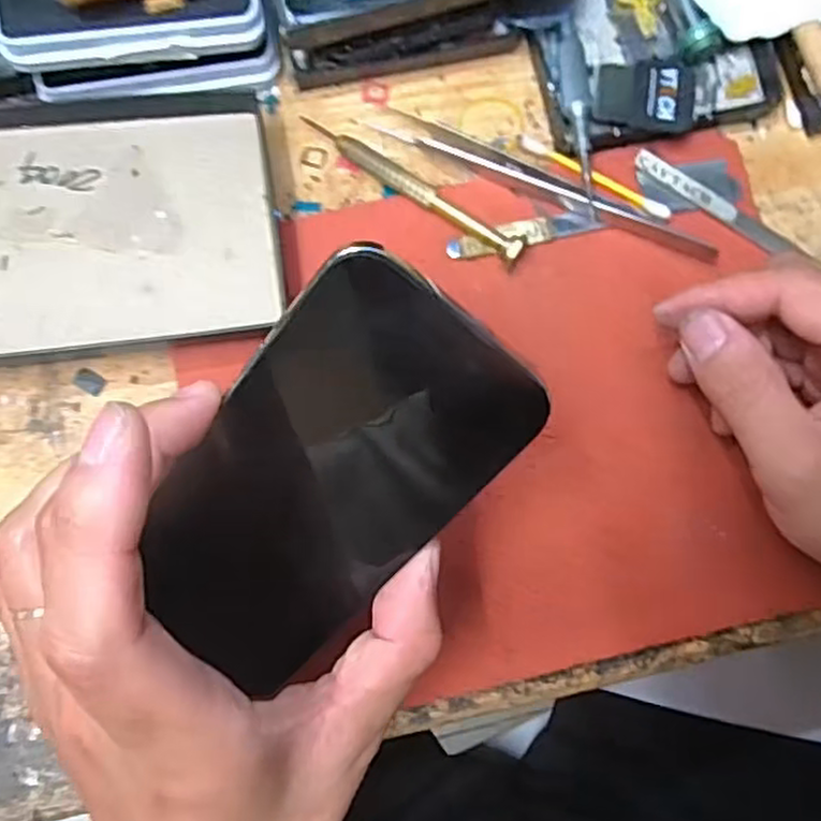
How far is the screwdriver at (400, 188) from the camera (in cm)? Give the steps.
Opposite edges: (299, 117), (523, 255)
Physical span across the line of sight ≈ 11.1 cm
Span in the image = √((523 - 299)² + (255 - 117)²) = 263 px
Focal length ≈ 740 px
Depth = focal length × physical span / span in the image = 740 × 11.1 / 263 = 31.2 cm
